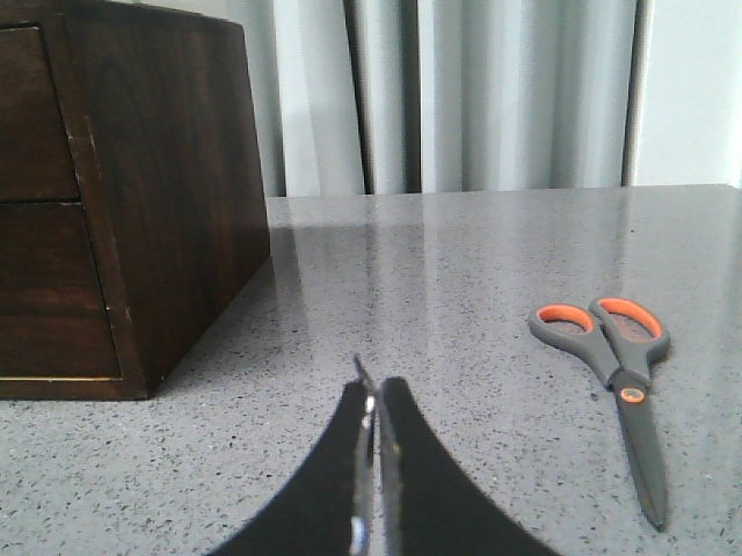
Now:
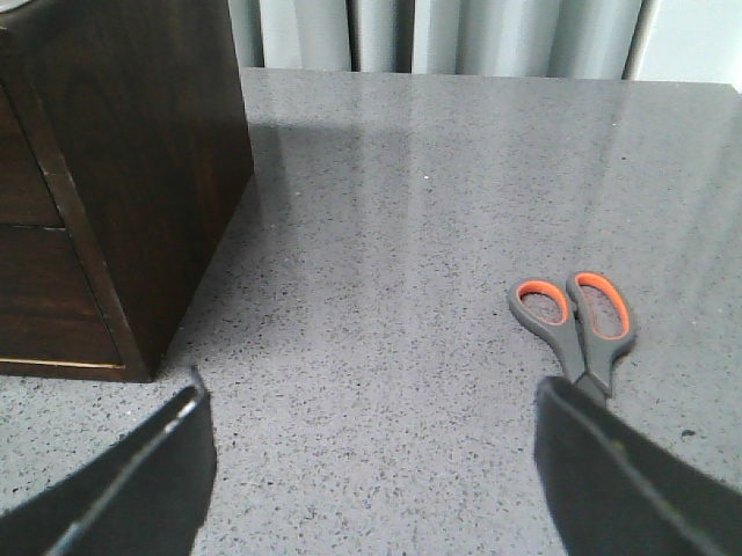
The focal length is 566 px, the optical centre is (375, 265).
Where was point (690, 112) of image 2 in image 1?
[691, 201]
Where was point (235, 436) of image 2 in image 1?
[233, 438]
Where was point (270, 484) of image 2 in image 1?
[269, 476]
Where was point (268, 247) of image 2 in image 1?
[280, 301]
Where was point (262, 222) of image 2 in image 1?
[276, 286]
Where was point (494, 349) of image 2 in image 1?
[518, 362]
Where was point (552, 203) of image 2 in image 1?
[565, 261]
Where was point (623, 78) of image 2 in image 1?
[622, 185]
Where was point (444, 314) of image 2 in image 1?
[462, 339]
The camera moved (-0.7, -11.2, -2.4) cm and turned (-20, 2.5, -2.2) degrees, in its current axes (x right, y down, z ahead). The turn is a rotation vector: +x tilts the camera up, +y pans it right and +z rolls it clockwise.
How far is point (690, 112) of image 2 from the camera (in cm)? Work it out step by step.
Same point in image 1: (691, 201)
Lens distortion: small
Without the rotation = (691, 201) rotated by (20, -2.5, 2.2) degrees = (696, 1)
Shift in y = 1 - 112 = -111 px
Pixels from centre = 1 - 265 = -264 px
Depth = (focal length × move down - pixels from centre × move ahead) / shift = (566 × (-11.2) - (-264) × (-2.4)) / (-111) = (-6339.2 - 633.6) / (-111) = -6972.8 / (-111) = 62.8 cm
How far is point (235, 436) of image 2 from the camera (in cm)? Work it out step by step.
Same point in image 1: (233, 438)
Lens distortion: small
Without the rotation = (233, 438) rotated by (20, -2.5, 2.2) degrees = (210, 230)
Shift in y = 230 - 436 = -206 px
Pixels from centre = 230 - 265 = -35 px
Depth = (focal length × move down - pixels from centre × move ahead) / shift = (566 × (-11.2) - (-35) × (-2.4)) / (-206) = (-6339.2 - 84) / (-206) = -6423.2 / (-206) = 31.2 cm
